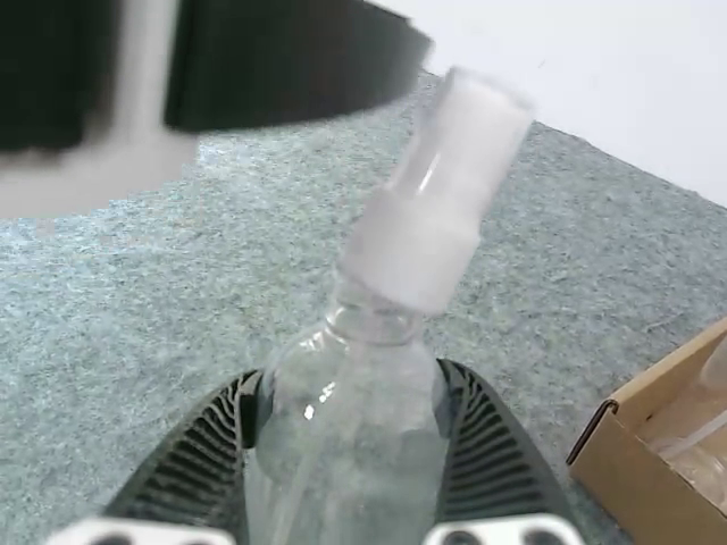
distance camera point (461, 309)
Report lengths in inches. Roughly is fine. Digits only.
11

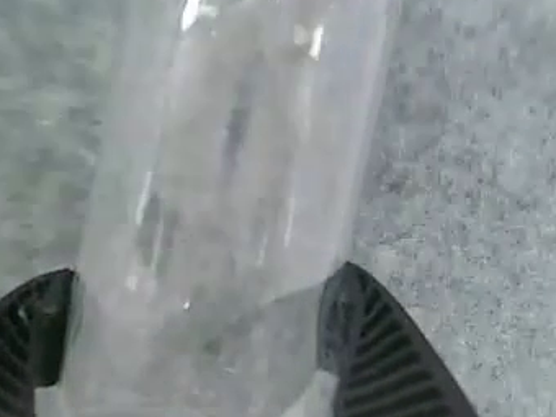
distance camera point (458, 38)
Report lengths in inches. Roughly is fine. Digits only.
9

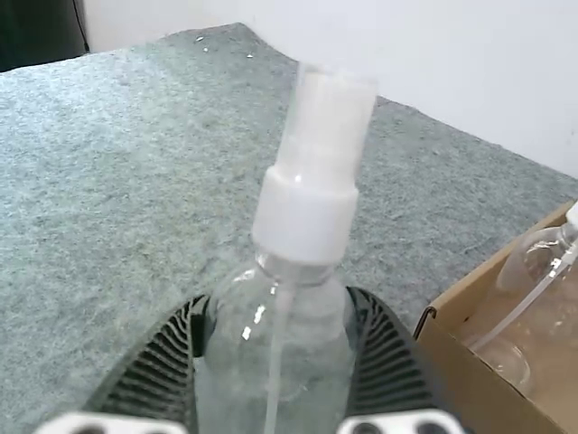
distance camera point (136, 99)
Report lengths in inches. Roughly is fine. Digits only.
17

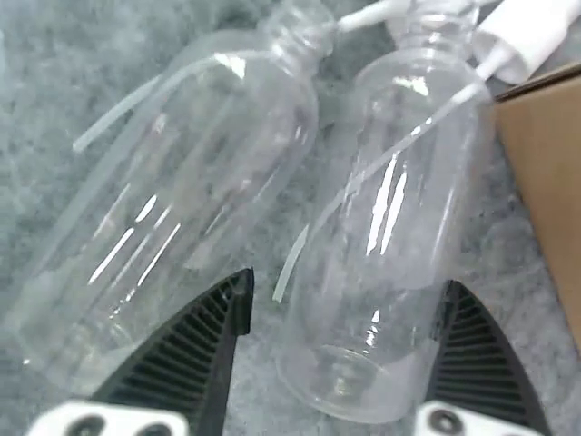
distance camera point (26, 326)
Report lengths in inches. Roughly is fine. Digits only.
5

